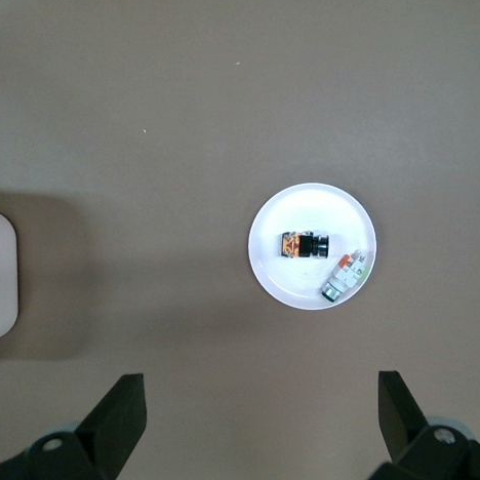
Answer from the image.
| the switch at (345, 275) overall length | 8.6 cm. |
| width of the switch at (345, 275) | 3.9 cm. |
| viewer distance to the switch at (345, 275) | 56.1 cm. |
